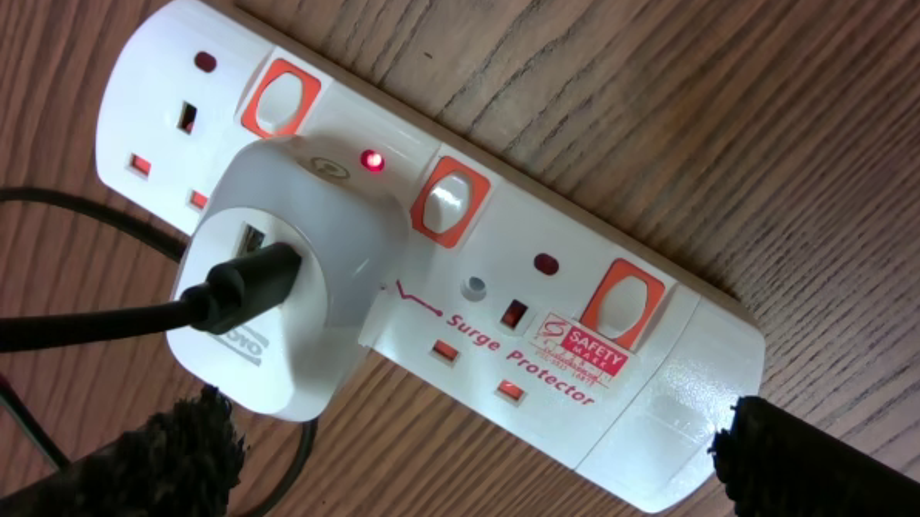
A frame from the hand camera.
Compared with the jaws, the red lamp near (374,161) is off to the left.
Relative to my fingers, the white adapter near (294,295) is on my left.
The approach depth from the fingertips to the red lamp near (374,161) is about 0.061 metres.
